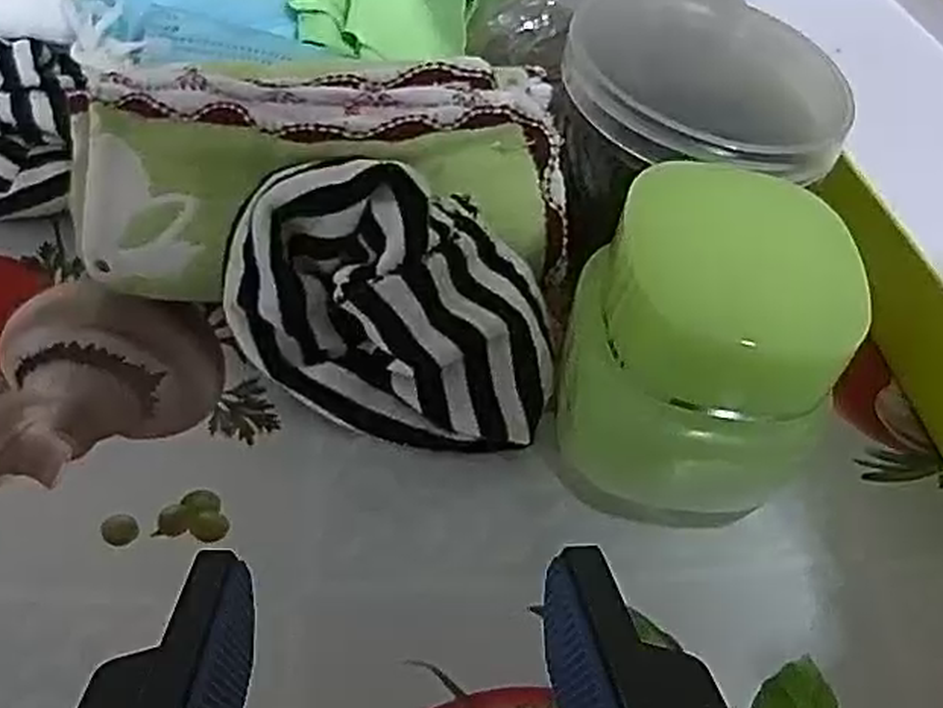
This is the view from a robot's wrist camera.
Q1. Would the black-and-white striped cloth at column 372, row 293 be too wide for fingers opened to 0.09m? Answer in JSON.
A1. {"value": false}

Q2. Seen from the wrist camera, is moving the black-and-white striped cloth at column 372, row 293 toward the green-lidded jar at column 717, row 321 a move to the right or to the left? Answer in JSON.
A2. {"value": "right"}

